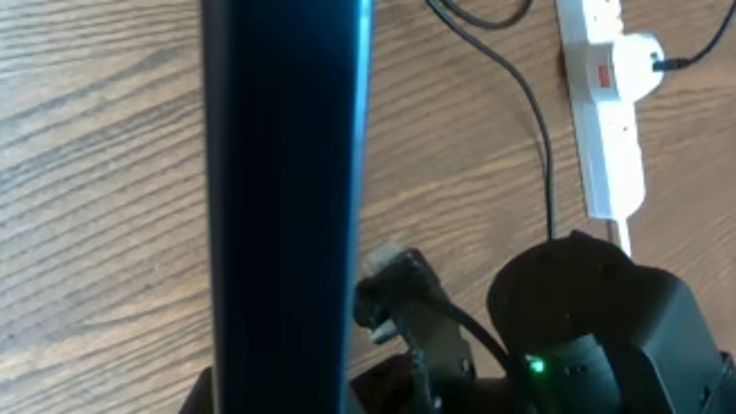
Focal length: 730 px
> Let me know the depth of the surface at [629, 237].
about 69.0 centimetres
> How far away from the viewer does the surface at [617, 142] sit?
about 61.8 centimetres
> is the surface at [734, 379] closer than 40 centimetres to the camera
True or false?
true
> what depth is the surface at [68, 5] at
about 32.1 centimetres
